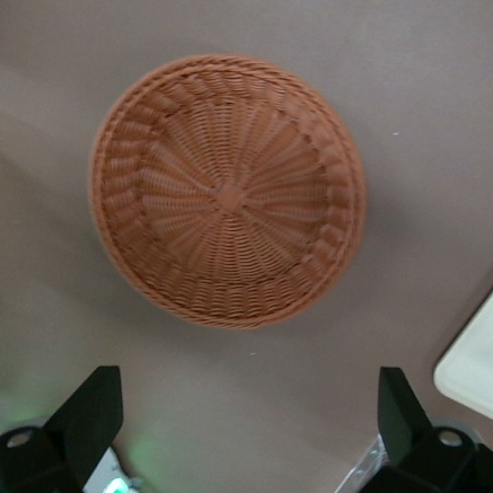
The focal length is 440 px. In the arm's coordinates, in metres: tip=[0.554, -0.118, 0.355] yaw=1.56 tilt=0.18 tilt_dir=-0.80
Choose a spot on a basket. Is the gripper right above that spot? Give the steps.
Basket: pixel (229, 186)
Spot straight below the gripper: (313, 191)
Offset right in the picture ~ -0.094 m
Offset up in the picture ~ 0.004 m
Picture right, in the arm's axes = (cos(yaw), sin(yaw)) = (cos(1.56), sin(1.56)) = (0.011, 1.000)
Picture up, in the arm's axes = (-sin(yaw), cos(yaw)) = (-1.000, 0.011)
Move = offset right * picture right + offset up * picture up = -0.094 * (0.011, 1.000) + 0.004 * (-1.000, 0.011) = (-0.005, -0.094) m
Target = tip + move = (0.554, -0.118) + (-0.005, -0.094) = (0.549, -0.212) m
Length of the move = sqrt((-0.005)**2 + (-0.094)**2) = 0.094 m
Lined up (within 0.02 m)? 0.094 >= 0.02, so no
